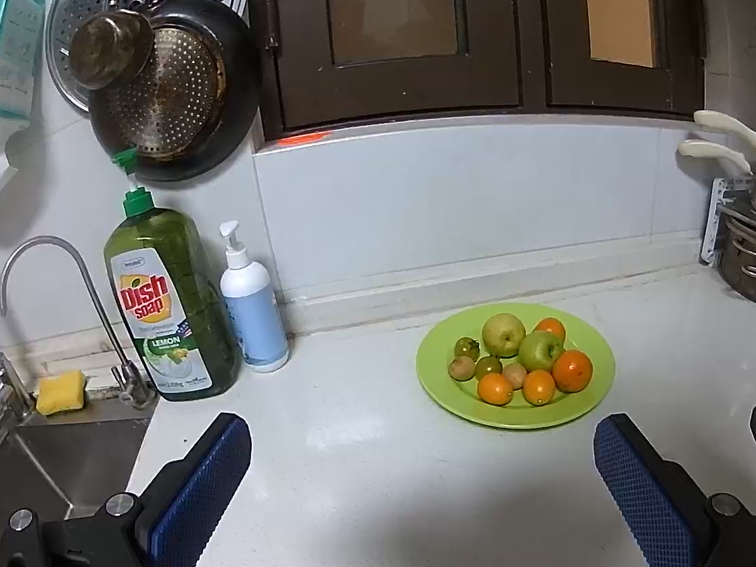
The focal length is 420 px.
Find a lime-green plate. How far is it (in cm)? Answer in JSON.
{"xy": [455, 396], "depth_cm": 40.7}
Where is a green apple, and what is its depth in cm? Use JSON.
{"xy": [541, 347], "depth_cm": 41.5}
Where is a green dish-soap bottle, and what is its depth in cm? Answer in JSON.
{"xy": [165, 295], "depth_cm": 37.2}
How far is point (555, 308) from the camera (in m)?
0.56
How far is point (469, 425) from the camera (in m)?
0.39
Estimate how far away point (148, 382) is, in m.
0.46
